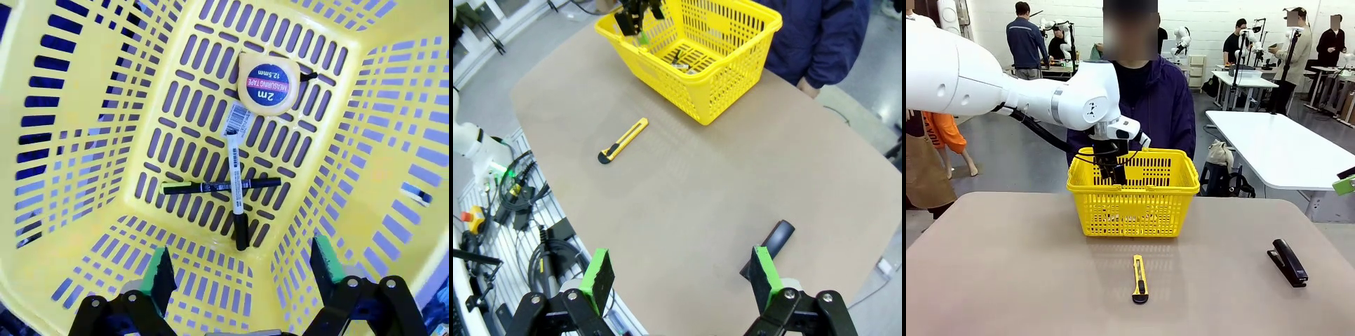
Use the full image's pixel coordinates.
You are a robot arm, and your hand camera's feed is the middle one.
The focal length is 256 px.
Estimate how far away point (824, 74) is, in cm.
59.6
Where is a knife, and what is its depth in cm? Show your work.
Position in the image: (623, 140)
Edge pixels: (599, 161), (648, 122)
Span in pixels = √((648 − 599)² + (161 − 122)²) = 63 px
True span ≈ 14.4 cm
Distance = focal length × true span ÷ span in pixels = 256 × 14.4 ÷ 63 = 58.5 cm
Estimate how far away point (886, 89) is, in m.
1.475
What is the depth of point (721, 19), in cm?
51.5
